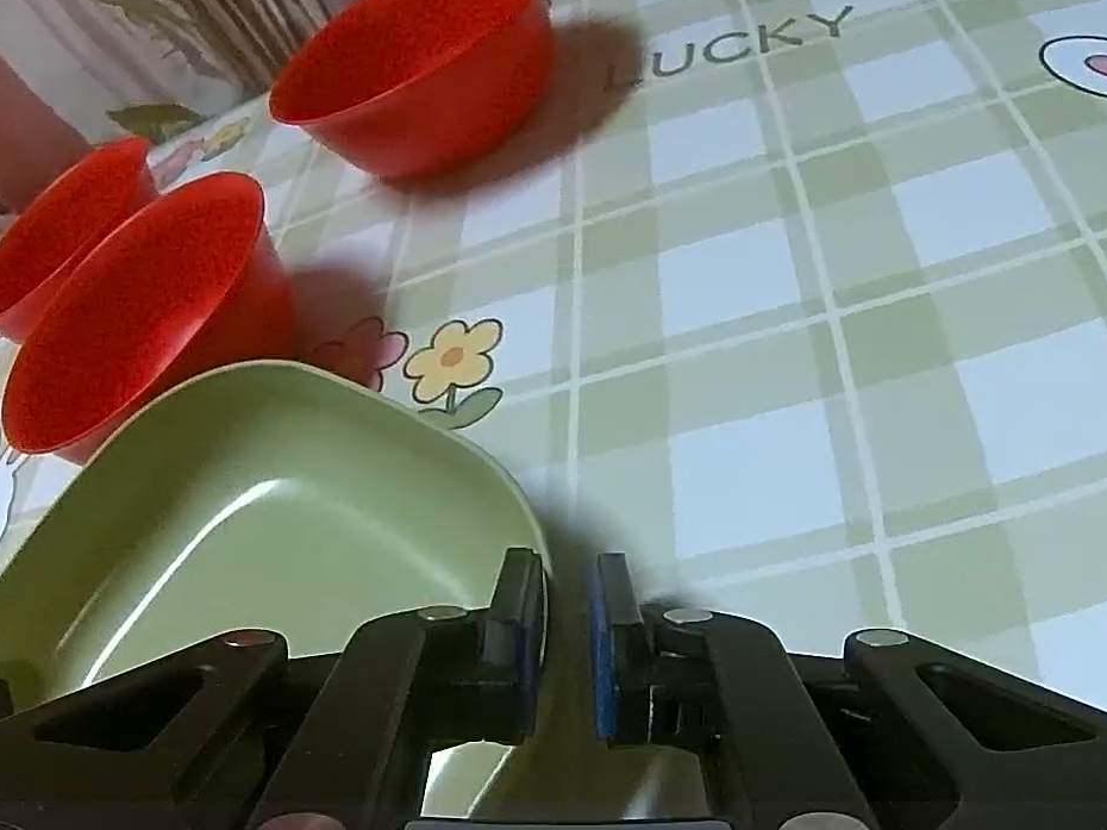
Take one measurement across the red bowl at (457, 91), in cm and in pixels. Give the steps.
Actual size: about 9.1 cm
Opposite edges: (315, 140), (545, 2)
Apparent size = sqrt((545 - 315)^2 + (140 - 2)^2) = 268 px
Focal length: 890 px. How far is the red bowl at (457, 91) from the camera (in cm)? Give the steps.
Distance = focal length * actual size / apparent size = 890 * 9.1 / 268 = 30.2 cm
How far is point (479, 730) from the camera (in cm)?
9.4
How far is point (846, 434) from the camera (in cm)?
18.2
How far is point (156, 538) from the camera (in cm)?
20.6
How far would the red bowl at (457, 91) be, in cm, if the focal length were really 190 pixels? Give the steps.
Distance = focal length * actual size / apparent size = 190 * 9.1 / 268 = 6.5 cm
